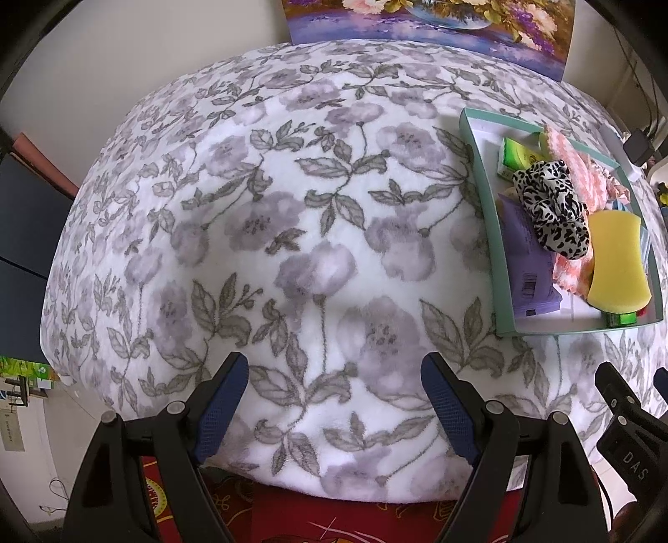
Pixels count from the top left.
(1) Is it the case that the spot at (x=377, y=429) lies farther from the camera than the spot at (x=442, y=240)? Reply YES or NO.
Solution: NO.
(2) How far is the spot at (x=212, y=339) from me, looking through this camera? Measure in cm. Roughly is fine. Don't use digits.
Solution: Twenty centimetres.
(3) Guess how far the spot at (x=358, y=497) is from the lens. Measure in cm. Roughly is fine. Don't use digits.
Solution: Fourteen centimetres.
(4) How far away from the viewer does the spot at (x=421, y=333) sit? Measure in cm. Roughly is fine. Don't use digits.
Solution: Seventeen centimetres.
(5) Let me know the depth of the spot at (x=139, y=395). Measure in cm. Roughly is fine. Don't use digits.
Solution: Nineteen centimetres.
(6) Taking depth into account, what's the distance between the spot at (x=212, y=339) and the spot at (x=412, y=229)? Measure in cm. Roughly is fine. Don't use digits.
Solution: Nineteen centimetres.
